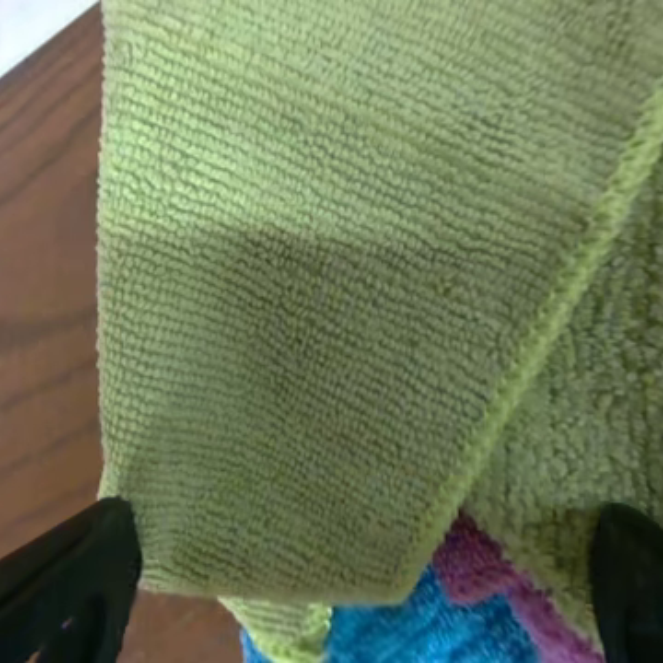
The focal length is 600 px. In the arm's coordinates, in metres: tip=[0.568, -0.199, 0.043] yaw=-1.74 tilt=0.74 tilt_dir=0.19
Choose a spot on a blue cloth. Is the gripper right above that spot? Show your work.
Blue cloth: at (420, 632)
Where the gripper would land: (357, 548)
Offset right in the image ≈ 0.003 m
Offset up in the image ≈ -0.018 m
Image right, in the arm's axes = (cos(yaw), sin(yaw)) = (cos(-1.74), sin(-1.74)) = (-0.168, -0.986)
Image up, in the arm's axes = (-sin(yaw), cos(yaw)) = (0.986, -0.168)
Move = offset right × image right + offset up × image up = 0.003 × (-0.168, -0.986) + (-0.018) × (0.986, -0.168) = (-0.018, 0.000) m
Target = tip + move = (0.568, -0.199) + (-0.018, 0.000) = (0.550, -0.199) m
Length of the move = √((-0.018)² + 0.000²) = 0.018 m
Lined up (within 0.02 m)? 0.018 < 0.02, so yes
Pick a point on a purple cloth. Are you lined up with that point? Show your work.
Purple cloth: at (477, 577)
Where the gripper would land: (357, 548)
Offset right in the image ≈ 0.017 m
Offset up in the image ≈ -0.005 m
Image right, in the arm's axes = (cos(yaw), sin(yaw)) = (cos(-1.74), sin(-1.74)) = (-0.168, -0.986)
Image up, in the arm's axes = (-sin(yaw), cos(yaw)) = (0.986, -0.168)
Move = offset right × image right + offset up × image up = 0.017 × (-0.168, -0.986) + (-0.005) × (0.986, -0.168) = (-0.008, -0.016) m
Target = tip + move = (0.568, -0.199) + (-0.008, -0.016) = (0.560, -0.215) m
Length of the move = √((-0.008)² + (-0.016)²) = 0.018 m
Lined up (within 0.02 m)? 0.018 < 0.02, so yes
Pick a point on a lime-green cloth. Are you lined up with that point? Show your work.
Lime-green cloth: at (525, 240)
Where the gripper would land: (357, 548)
Offset right in the image ≈ 0.029 m
Offset up in the image ≈ 0.045 m
Image right, in the arm's axes = (cos(yaw), sin(yaw)) = (cos(-1.74), sin(-1.74)) = (-0.168, -0.986)
Image up, in the arm's axes = (-sin(yaw), cos(yaw)) = (0.986, -0.168)
Move = offset right × image right + offset up × image up = 0.029 × (-0.168, -0.986) + 0.045 × (0.986, -0.168) = (0.039, -0.036) m
Target = tip + move = (0.568, -0.199) + (0.039, -0.036) = (0.607, -0.235) m
Length of the move = √(0.039² + (-0.036)²) = 0.053 m
Lined up (within 0.02 m)? 0.053 ≥ 0.02, so no
